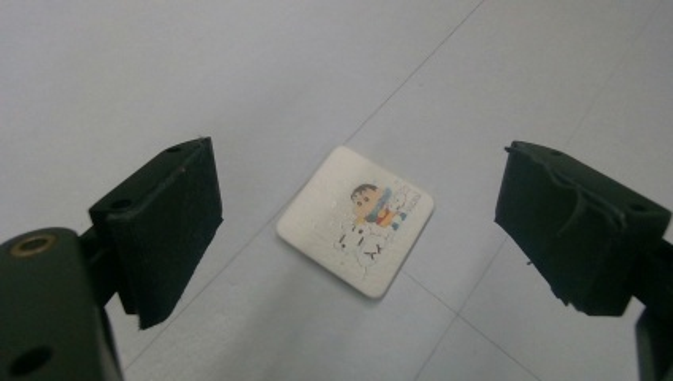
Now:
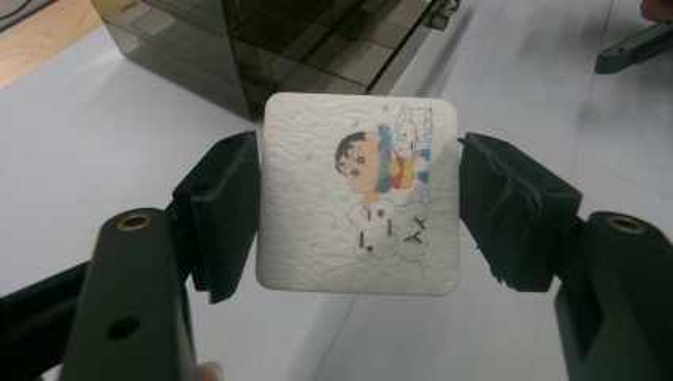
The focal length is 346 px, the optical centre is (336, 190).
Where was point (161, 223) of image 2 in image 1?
on the gripper
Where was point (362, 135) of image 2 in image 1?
moved
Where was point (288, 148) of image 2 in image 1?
moved
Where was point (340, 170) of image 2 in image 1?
moved
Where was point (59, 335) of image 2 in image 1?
on the gripper
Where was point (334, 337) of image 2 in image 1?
[428, 53]
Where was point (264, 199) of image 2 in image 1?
moved
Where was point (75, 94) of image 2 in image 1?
out of view
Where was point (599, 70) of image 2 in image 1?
out of view
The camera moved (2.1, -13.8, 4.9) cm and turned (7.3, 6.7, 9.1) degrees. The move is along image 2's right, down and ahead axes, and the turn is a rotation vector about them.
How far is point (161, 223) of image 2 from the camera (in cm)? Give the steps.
Match in image 1: it moves with the camera, so can't triangulate
Depth ≈ 7.1 cm
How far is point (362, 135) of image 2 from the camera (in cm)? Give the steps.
Match in image 1: it moved, so can't triangulate
Depth ≈ 9.5 cm
